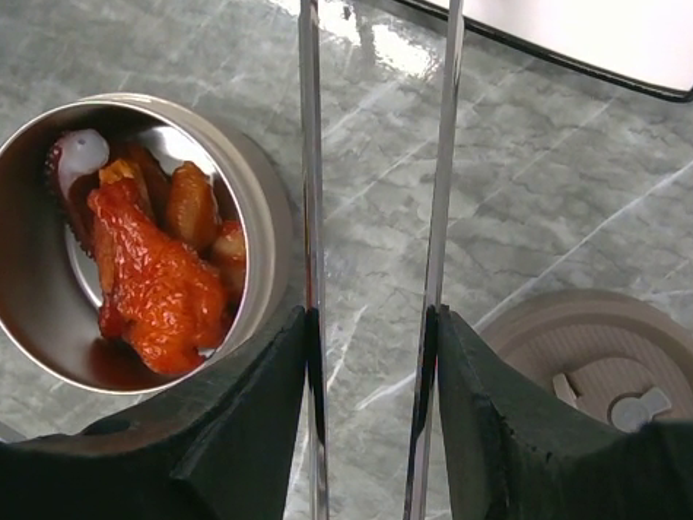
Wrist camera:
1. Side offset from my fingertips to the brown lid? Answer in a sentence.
My estimate is 9.4 centimetres right.
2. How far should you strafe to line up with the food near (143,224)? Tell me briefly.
From here, 8.2 centimetres left.
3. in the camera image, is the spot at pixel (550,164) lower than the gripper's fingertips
No.
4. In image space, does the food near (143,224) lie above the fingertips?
Yes.
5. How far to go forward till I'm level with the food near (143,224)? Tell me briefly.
Something like 5.4 centimetres.
